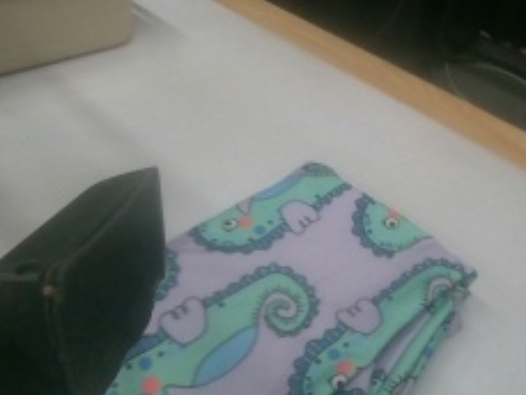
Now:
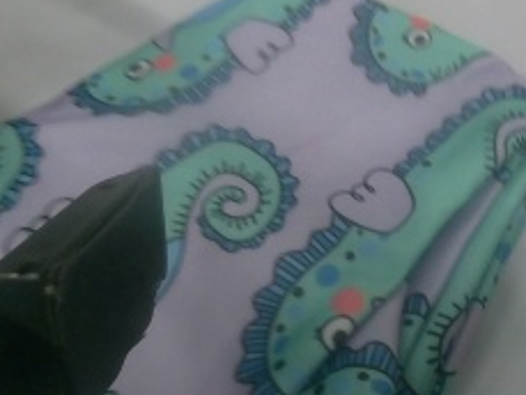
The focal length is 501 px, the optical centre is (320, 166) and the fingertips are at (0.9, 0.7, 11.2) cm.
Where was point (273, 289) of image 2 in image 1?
[304, 359]
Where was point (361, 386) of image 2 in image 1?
out of view
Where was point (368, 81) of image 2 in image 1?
[361, 246]
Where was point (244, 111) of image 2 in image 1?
[291, 257]
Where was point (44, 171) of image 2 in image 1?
[180, 280]
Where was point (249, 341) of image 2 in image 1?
[292, 383]
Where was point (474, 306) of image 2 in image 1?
[409, 380]
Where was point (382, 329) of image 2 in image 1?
[361, 383]
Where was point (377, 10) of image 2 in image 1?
[369, 203]
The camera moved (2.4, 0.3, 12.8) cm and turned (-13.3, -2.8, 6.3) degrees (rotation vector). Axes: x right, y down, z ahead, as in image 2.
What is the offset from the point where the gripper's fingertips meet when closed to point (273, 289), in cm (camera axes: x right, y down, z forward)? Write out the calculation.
Match in image 1: (304, 359)
Lens distortion: small
With the camera's turn undone = (304, 359) rotated by (13.3, 2.8, -6.3) degrees = (343, 234)
Parallax in x = 343 − 273 = 70 px
Pixels from centre = 343 − 320 = 23 px
Depth = (focal length × move right − pixels from centre × move ahead) ÷ parallax = (501 × 2.4 − 23 × 12.8) ÷ 70 = (1202.4 − 294.4) ÷ 70 = 908 ÷ 70 = 13.0 cm
Right of the camera = (x − centre x) × depth ÷ focal length = (273 − 320) × 13.0 ÷ 501 = -1.2 cm
Down from the camera = (y − centre y) × depth ÷ focal length = (289 − 166) × 13.0 ÷ 501 = 3.2 cm
Offset = (right, down, depth) − fingertips = (-1.2, 3.2, 13.0) − (0.9, 0.7, 11.2) = (-2.1, 2.5, 1.8) cm
Between the fingers? no
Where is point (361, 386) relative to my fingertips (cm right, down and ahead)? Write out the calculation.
Match in image 1: out of view, so can't triangulate
Depth by eye ≈ 10.6 cm
Right of the camera = (x − centre x) × depth ÷ focal length = (361 − 320) × 10.6 ÷ 501 = 0.9 cm
Down from the camera = (y − centre y) × depth ÷ focal length = (386 − 166) × 10.6 ÷ 501 = 4.7 cm
Offset = (right, down, depth) − fingertips = (0.9, 4.7, 10.6) − (0.9, 0.7, 11.2) = (0.0, 4.0, -0.6) cm
Between the fingers? no
